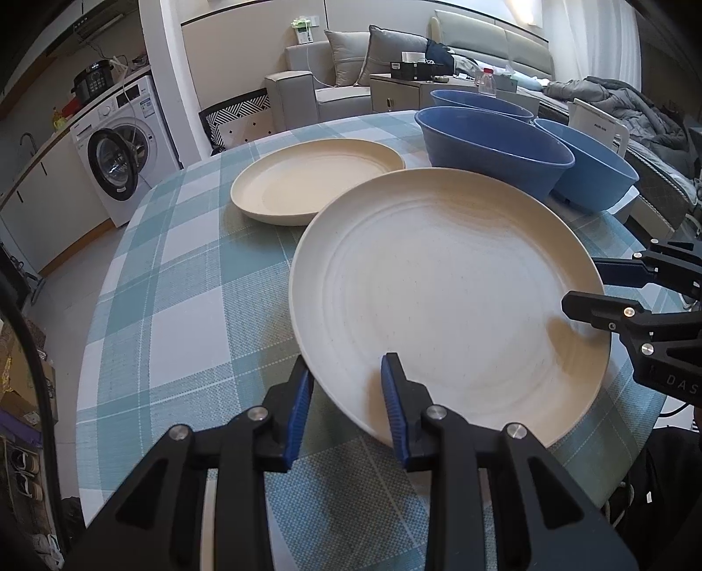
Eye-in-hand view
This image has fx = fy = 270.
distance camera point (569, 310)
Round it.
Approximately 12 cm.

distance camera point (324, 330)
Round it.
Approximately 14 cm.

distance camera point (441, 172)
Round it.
Approximately 19 cm.

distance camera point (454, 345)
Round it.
Approximately 14 cm.

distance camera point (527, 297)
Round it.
Approximately 15 cm.

